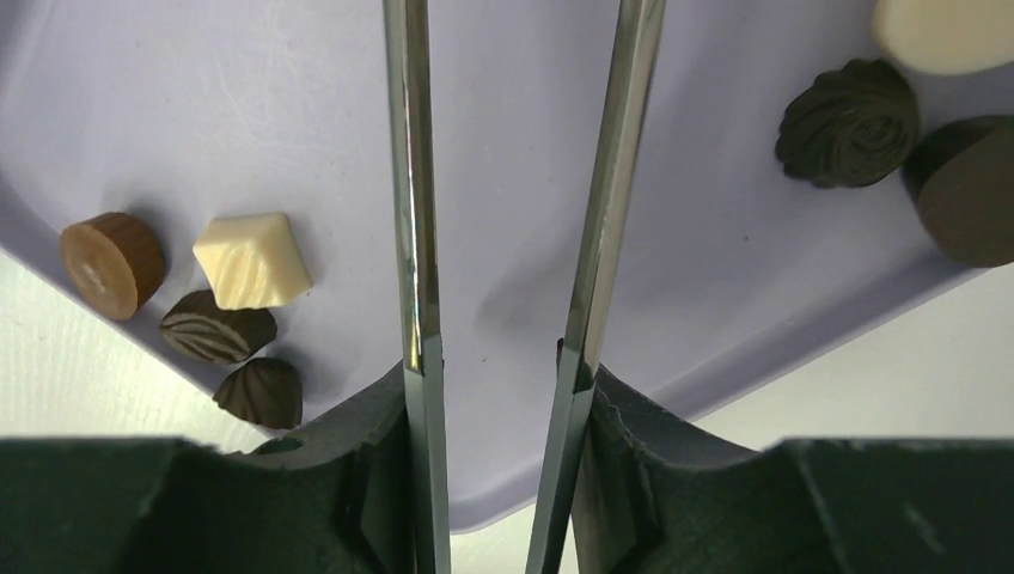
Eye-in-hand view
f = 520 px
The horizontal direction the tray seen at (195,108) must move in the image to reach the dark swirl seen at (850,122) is right.
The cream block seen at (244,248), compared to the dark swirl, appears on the left side in the image.
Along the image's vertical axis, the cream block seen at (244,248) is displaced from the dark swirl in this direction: down.
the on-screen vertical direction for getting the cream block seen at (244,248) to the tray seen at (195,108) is up
